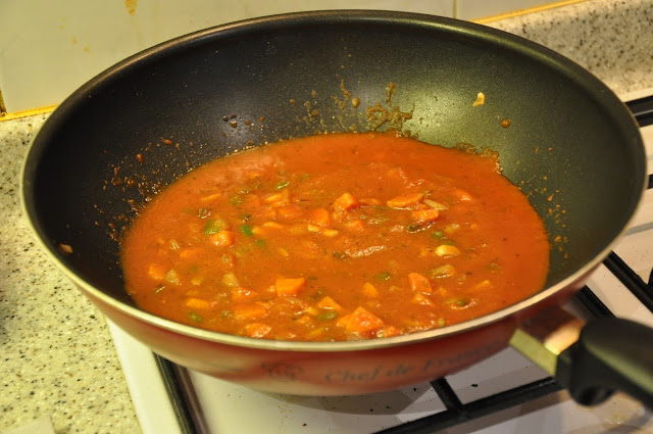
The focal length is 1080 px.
The estimate for the length of the carrot chunk at column 405, row 200 is 1.9 centimeters.
The carrot chunk at column 405, row 200 is at a depth of 53.7 centimeters.
In the real world, the longest dimension of the pan rim at column 310, row 20 is about 29.6 centimeters.
